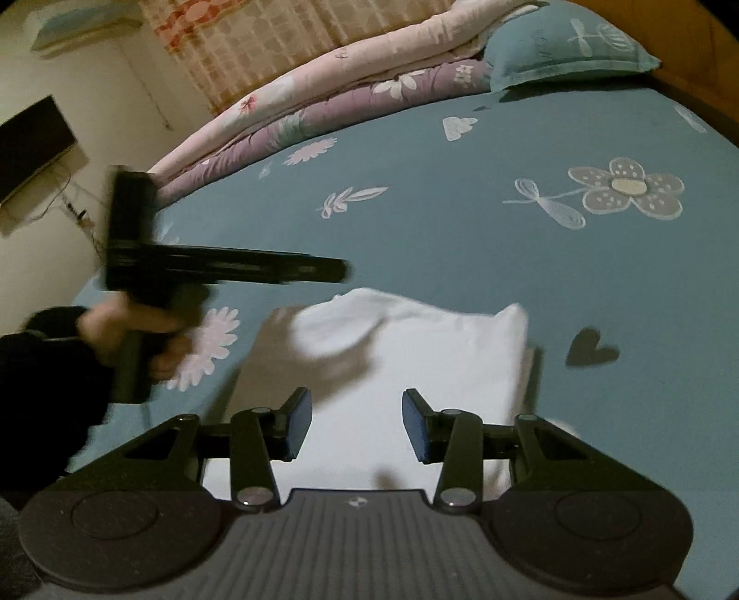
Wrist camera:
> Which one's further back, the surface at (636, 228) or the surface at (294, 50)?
The surface at (294, 50).
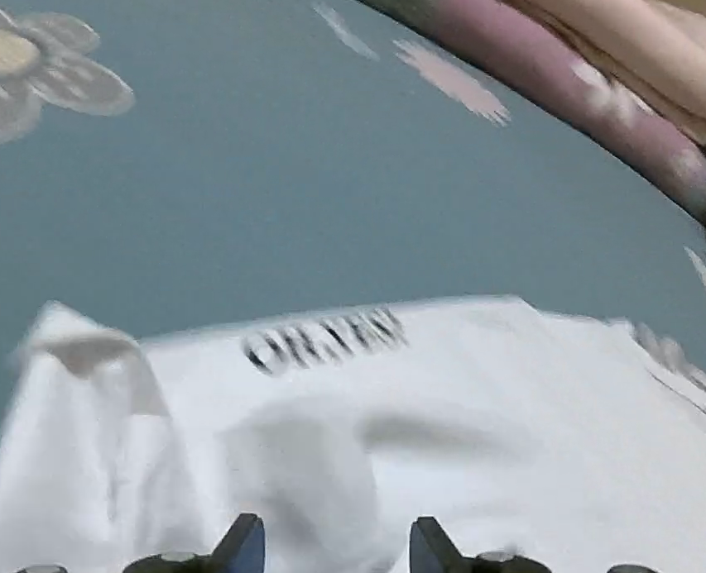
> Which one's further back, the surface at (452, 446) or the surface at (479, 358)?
The surface at (479, 358).
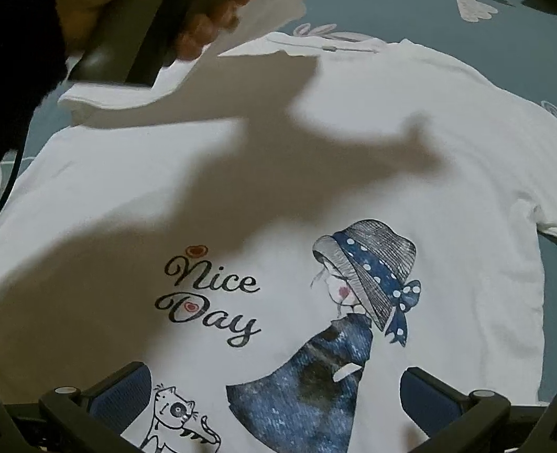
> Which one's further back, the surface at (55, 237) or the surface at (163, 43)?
The surface at (55, 237).
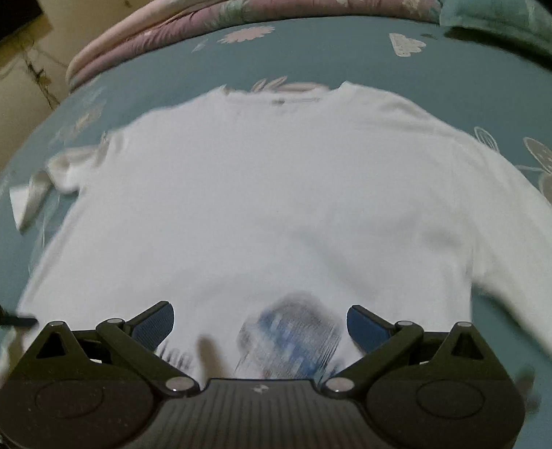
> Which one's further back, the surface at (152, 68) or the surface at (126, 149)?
The surface at (152, 68).
